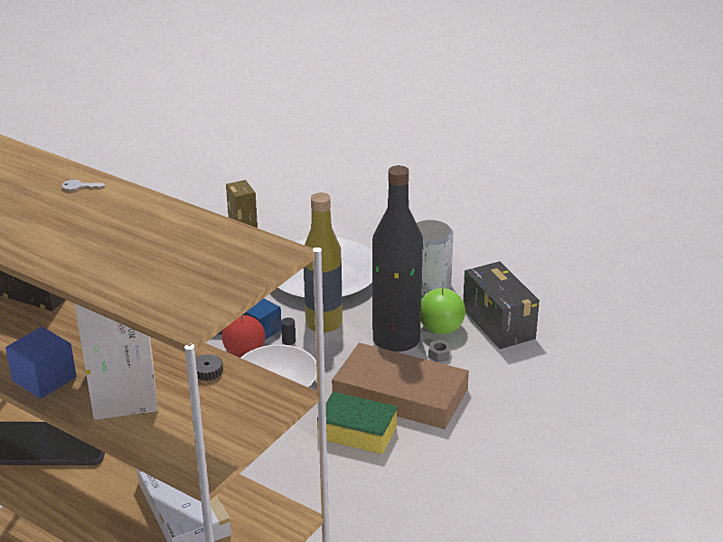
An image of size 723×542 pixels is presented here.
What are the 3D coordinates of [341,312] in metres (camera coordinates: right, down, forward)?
(-0.033, 0.066, 1.936)

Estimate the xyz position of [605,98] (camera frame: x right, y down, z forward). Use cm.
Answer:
(53.4, -37.7, 265.1)

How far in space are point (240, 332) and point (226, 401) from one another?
2.009 ft

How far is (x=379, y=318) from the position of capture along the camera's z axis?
186.8 centimetres

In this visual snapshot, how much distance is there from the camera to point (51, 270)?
3.670 feet

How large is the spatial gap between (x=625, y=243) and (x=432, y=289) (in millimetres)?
392

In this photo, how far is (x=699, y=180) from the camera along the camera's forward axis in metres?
2.343

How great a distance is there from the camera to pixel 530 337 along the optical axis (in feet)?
6.254

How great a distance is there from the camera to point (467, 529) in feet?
5.146

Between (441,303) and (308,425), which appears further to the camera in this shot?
(441,303)

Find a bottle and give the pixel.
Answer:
[330,266]

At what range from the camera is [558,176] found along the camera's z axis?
2358 millimetres

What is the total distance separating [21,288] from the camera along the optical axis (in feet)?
4.489

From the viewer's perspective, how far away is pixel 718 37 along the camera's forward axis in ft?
9.635

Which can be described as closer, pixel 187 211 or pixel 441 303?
pixel 187 211

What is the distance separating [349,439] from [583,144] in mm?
1035

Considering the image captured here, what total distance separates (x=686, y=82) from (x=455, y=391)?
1287 millimetres

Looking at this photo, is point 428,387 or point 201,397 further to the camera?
point 428,387

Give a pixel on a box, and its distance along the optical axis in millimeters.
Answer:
(403, 384), 1762 millimeters
